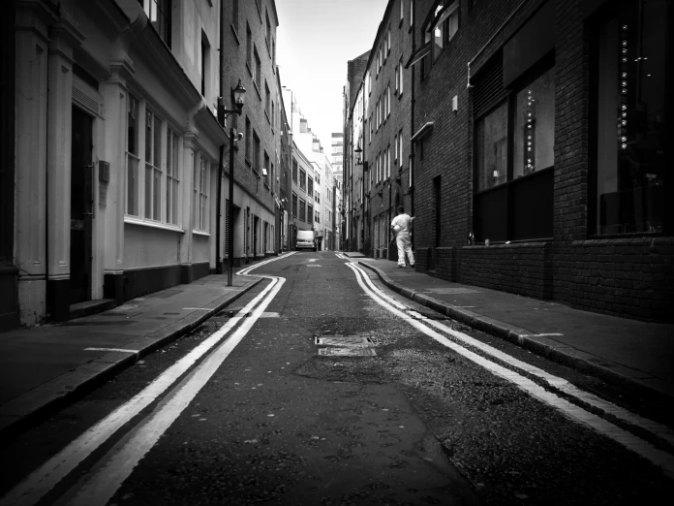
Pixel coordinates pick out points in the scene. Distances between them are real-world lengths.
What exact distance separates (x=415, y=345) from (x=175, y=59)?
27.4 feet

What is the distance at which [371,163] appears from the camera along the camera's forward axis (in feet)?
125

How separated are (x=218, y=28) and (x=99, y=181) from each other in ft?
34.7

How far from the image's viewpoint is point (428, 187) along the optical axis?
17460 mm

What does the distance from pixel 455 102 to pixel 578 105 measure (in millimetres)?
6495

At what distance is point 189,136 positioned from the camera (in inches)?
522

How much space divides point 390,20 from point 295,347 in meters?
27.2

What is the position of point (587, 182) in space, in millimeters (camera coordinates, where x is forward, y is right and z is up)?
(7968, 3566, 1001)

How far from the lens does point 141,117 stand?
10.1 m

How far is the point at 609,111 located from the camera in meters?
7.69

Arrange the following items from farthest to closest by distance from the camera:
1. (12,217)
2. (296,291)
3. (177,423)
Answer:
1. (296,291)
2. (12,217)
3. (177,423)

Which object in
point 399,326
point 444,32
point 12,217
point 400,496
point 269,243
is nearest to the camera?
point 400,496

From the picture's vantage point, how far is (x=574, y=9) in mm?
8334

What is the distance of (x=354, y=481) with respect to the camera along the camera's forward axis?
2.56m

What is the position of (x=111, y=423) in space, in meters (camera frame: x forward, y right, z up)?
(3.33, -1.37, -1.04)

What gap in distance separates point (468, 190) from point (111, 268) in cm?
836

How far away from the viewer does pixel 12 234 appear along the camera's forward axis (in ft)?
19.6

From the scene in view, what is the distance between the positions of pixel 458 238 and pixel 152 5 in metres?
8.70

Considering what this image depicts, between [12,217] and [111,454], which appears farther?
[12,217]

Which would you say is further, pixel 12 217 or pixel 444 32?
pixel 444 32

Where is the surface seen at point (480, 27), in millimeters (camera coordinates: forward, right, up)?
(12649, 3269, 5122)

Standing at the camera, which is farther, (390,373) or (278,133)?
(278,133)

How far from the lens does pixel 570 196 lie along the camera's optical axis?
8317mm
